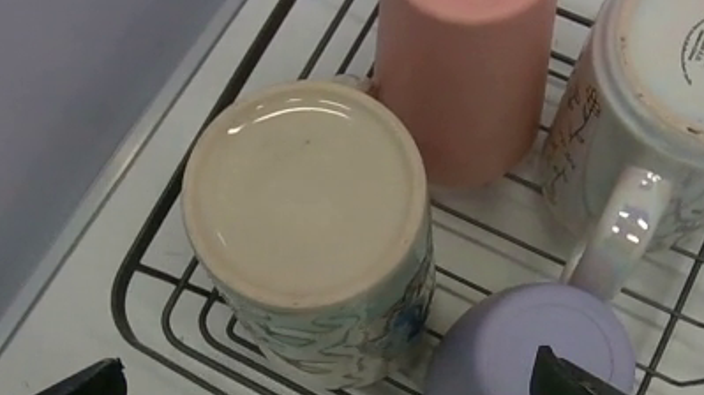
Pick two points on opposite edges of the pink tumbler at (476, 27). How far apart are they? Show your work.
Actual span ≈ 6.3 cm
Edge pixels: (380, 20), (551, 34)
Apparent span = √((551 − 380)² + (34 − 20)²) = 172 px
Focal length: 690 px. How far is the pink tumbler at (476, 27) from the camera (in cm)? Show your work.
Depth = focal length × actual span ÷ apparent span = 690 × 6.3 ÷ 172 = 25.3 cm
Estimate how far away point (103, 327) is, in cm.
37.3
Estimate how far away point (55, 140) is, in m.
0.371
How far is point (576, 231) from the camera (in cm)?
32.7
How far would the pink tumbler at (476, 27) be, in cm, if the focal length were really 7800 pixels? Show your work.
Depth = focal length × actual span ÷ apparent span = 7800 × 6.3 ÷ 172 = 285.7 cm
